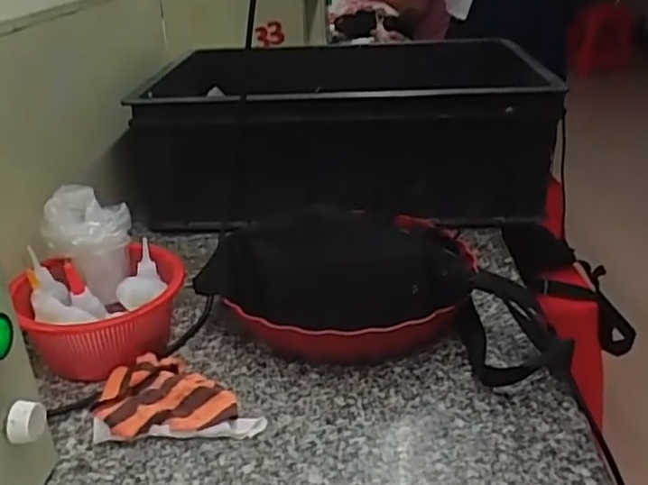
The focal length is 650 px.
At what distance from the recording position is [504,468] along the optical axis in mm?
460

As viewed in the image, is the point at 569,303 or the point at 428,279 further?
the point at 569,303

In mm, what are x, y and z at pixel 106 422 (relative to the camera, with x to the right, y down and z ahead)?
(-162, 134, 483)

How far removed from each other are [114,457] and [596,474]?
34.7 centimetres

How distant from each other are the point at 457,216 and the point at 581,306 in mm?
467

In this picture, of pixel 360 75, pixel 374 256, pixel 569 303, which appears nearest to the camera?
pixel 374 256

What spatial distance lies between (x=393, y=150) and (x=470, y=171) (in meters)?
0.101

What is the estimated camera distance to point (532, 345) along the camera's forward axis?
0.585 metres

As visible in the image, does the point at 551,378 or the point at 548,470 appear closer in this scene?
the point at 548,470

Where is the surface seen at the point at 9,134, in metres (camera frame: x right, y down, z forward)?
(-0.567, -0.194, 1.173)

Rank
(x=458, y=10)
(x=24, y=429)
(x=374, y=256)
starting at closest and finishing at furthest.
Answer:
1. (x=24, y=429)
2. (x=374, y=256)
3. (x=458, y=10)

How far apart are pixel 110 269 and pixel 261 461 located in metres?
0.243

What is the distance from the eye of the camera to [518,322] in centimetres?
61.7

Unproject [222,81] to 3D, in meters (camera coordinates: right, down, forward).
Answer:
(-0.158, -0.251, 1.013)

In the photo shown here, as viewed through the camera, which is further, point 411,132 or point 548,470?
point 411,132

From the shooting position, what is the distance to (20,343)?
40.5 centimetres

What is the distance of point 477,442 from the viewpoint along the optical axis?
484 mm

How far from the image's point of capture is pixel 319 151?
2.544ft

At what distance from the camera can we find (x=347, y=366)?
1.866ft

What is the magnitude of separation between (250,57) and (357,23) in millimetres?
1319

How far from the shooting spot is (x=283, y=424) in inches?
20.00

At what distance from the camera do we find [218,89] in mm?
1049

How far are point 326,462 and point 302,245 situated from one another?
0.652ft
